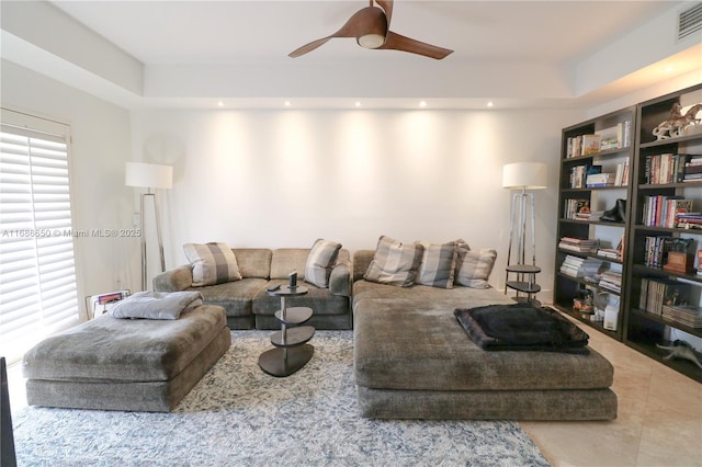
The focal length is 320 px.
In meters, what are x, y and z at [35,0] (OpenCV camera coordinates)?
(-2.26, -1.67, 2.27)

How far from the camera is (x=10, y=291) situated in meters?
2.46

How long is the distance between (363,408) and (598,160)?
3.63 metres

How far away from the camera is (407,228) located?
13.0 ft

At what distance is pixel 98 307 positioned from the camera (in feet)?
9.99

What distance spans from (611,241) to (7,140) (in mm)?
5606

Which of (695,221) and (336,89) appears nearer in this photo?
(695,221)

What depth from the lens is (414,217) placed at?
155 inches

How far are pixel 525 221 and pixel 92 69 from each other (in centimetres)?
474

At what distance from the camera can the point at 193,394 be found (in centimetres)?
211

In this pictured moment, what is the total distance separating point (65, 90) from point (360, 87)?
112 inches

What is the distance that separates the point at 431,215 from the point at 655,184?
79.2 inches

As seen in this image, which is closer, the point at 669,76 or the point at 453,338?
the point at 453,338

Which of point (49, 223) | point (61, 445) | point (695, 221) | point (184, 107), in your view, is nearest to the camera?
point (61, 445)

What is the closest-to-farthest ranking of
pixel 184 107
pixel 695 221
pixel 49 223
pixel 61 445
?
pixel 61 445 → pixel 695 221 → pixel 49 223 → pixel 184 107

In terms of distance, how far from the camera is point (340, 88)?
3.39 metres

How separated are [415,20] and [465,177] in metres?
1.89

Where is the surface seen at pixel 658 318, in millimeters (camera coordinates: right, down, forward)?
(2538, 701, 2611)

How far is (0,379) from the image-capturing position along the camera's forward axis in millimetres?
941

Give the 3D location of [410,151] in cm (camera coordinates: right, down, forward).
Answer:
(73, -100, 386)

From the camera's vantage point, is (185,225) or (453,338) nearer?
(453,338)

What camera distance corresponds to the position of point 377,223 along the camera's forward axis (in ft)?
13.0

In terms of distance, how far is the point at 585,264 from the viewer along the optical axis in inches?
135
